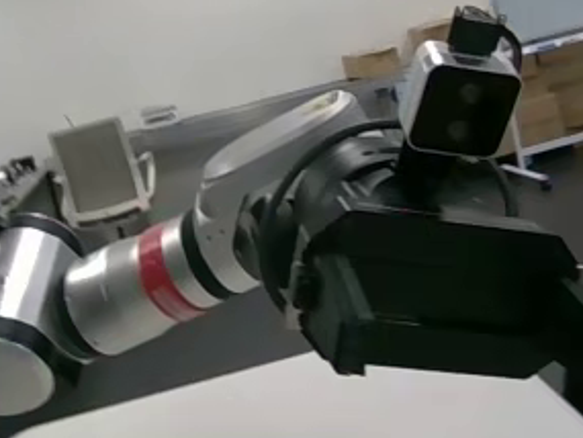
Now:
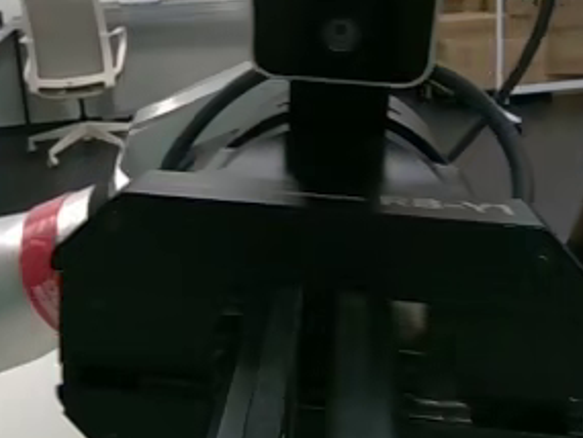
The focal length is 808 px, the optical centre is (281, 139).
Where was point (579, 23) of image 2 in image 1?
out of view
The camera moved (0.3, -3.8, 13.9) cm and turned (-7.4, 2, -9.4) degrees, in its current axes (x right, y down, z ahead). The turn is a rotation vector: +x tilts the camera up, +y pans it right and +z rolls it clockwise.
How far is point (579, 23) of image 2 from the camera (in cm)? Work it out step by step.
Same point in image 1: out of view, so can't triangulate
Depth by eye ~ 507.9 cm
